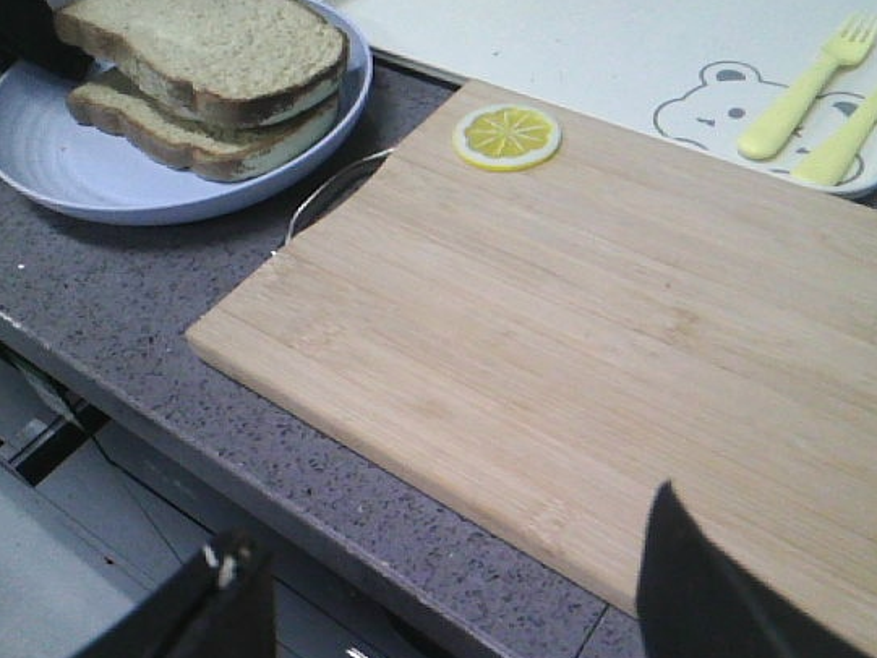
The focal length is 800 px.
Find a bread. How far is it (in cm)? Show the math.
Location: (224, 59)
Endpoints: (104, 60), (346, 60)
Size in the image = 346 − 104 = 242 px
Actual size ≈ 13.4 cm
Depth = focal length × actual size / size in the image = 800 × 13.4 / 242 = 44.3 cm
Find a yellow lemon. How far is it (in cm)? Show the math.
Location: (501, 138)
Endpoints: (453, 137), (560, 137)
Size in the image = 560 − 453 = 107 px
Actual size ≈ 5.8 cm
Depth = focal length × actual size / size in the image = 800 × 5.8 / 107 = 43.4 cm
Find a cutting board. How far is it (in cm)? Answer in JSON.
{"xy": [610, 321], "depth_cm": 35.2}
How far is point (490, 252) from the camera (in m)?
0.385
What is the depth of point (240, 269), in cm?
41.0
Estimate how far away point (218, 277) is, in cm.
40.7
